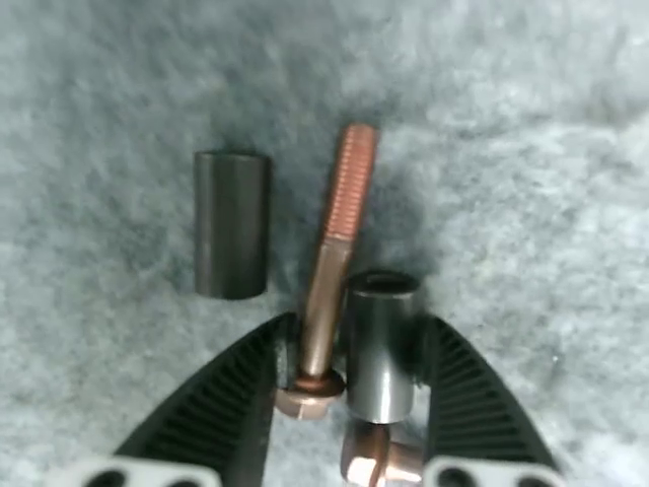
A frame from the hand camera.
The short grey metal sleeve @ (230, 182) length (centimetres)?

About 3 cm

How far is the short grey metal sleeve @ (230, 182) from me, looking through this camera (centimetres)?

About 10 cm

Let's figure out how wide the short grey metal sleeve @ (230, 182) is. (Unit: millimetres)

About 17 mm

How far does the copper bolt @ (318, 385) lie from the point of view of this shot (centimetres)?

About 11 cm

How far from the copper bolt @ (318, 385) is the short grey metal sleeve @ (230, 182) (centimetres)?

About 5 cm

